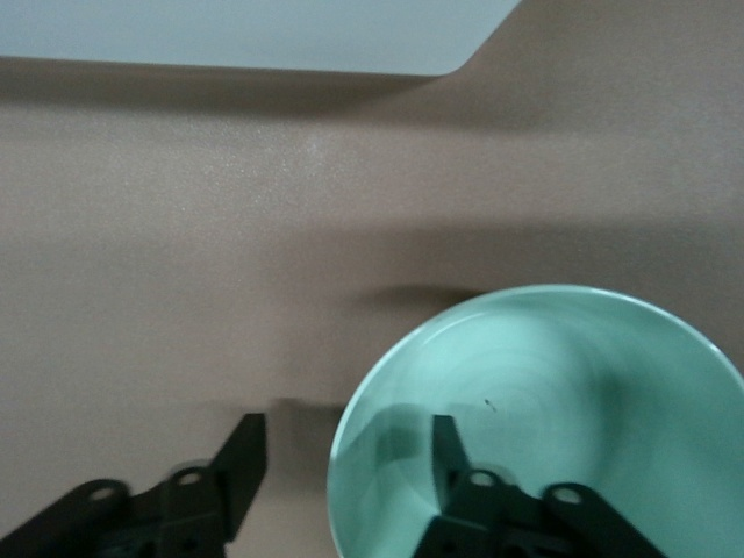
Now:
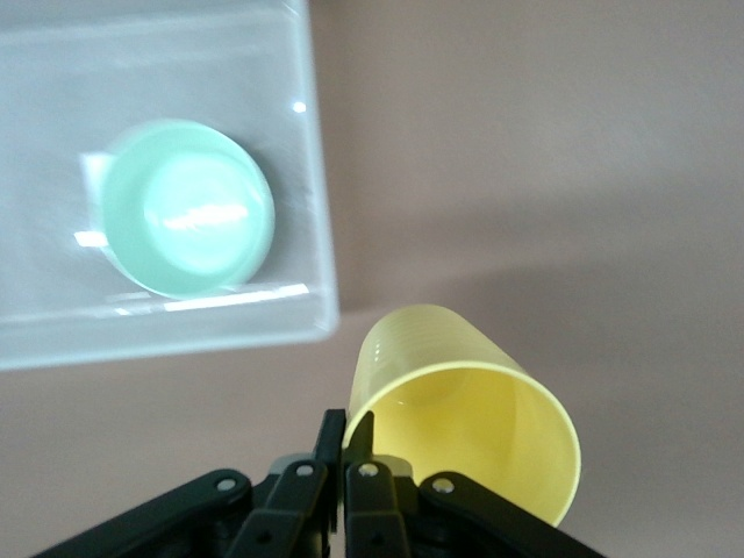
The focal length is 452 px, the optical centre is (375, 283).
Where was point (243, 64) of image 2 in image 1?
out of view
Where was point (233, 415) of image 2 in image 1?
[197, 335]
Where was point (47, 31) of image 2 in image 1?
out of view
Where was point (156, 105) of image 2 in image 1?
out of view
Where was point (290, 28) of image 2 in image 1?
out of view
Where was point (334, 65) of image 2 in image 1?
out of view
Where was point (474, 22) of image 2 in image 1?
out of view
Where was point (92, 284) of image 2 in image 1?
out of view
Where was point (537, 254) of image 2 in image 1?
out of view
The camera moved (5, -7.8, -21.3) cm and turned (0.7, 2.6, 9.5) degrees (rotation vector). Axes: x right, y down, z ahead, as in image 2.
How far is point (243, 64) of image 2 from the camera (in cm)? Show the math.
Match in image 1: out of view, so can't triangulate
Depth ~ 33.5 cm
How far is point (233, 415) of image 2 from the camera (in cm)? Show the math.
Match in image 1: (197, 335)
Lens distortion: small
Without the rotation = (197, 335) rotated by (-0.7, -2.6, -9.5) degrees = (184, 373)
Parallax in x = 184 - 233 = -49 px
Pixels from centre = 184 - 375 = -191 px
Depth = (focal length * move right - pixels from centre * move ahead) / parallax = (452 * 5 - (-191) * (-21.3)) / (-49) = (2260 - 4068.3) / (-49) = -1808.3 / (-49) = 36.9 cm
